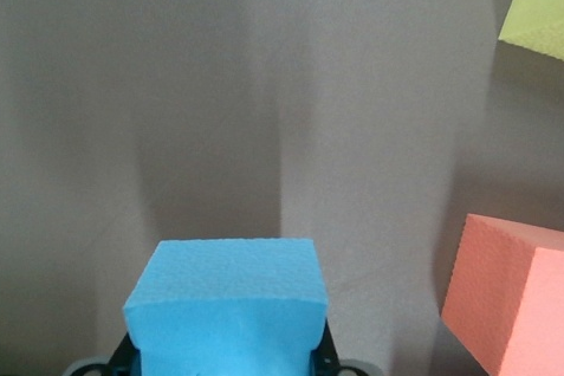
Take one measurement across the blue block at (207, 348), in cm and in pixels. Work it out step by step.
True size: about 5.0 cm
Opposite edges: (138, 348), (313, 348)
Size in the image = 313 - 138 = 175 px
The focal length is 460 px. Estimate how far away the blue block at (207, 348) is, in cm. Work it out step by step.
Distance = focal length * true size / size in the image = 460 * 5.0 / 175 = 13.1 cm
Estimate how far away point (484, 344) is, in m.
0.201
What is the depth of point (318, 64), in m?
0.224
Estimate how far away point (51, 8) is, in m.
0.219
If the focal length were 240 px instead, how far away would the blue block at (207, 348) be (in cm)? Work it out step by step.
Distance = focal length * true size / size in the image = 240 * 5.0 / 175 = 6.9 cm
